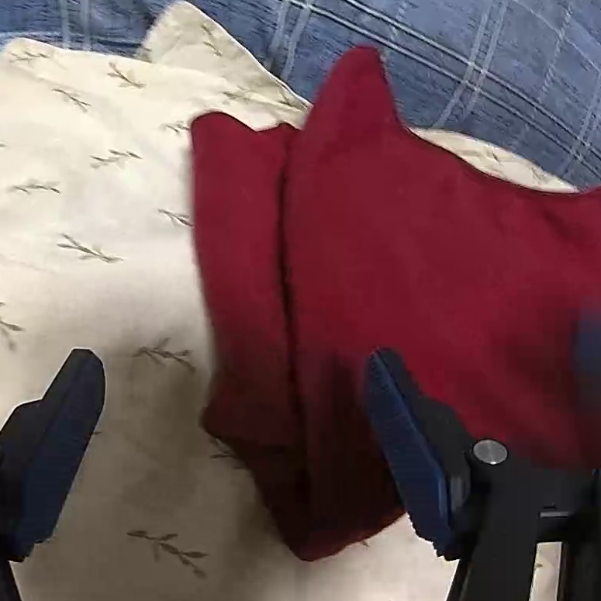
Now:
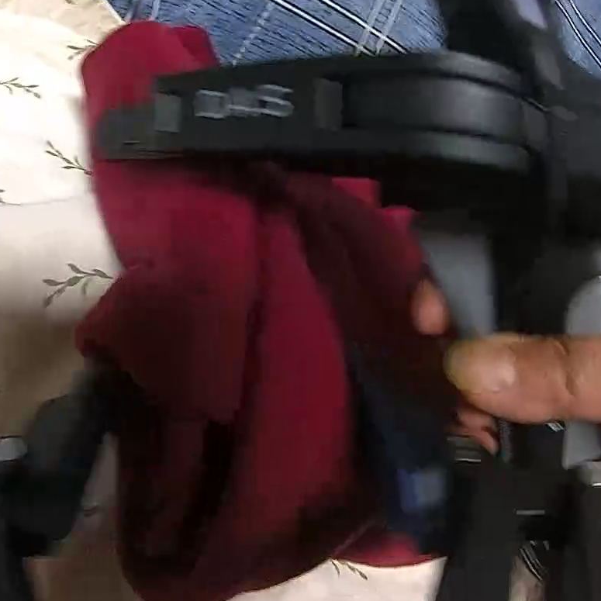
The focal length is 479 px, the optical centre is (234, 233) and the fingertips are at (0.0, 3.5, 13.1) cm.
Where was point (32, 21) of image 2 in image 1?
[188, 72]
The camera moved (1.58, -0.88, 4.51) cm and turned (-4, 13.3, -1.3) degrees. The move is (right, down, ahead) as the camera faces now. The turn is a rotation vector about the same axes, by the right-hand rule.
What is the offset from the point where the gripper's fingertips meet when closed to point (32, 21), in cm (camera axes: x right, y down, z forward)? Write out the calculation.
Same point in image 1: (188, 72)
Lens distortion: too large to triangulate
Depth by eye ≈ 21.6 cm
Right of the camera ≈ -10.5 cm
Down from the camera ≈ -11.0 cm
Offset = (right, down, depth) - fingertips = (-10.5, -11.0, 21.6) - (0.0, 3.5, 13.1) = (-10.5, -14.5, 8.5) cm
If I closed now, would that point be between the fingertips? no
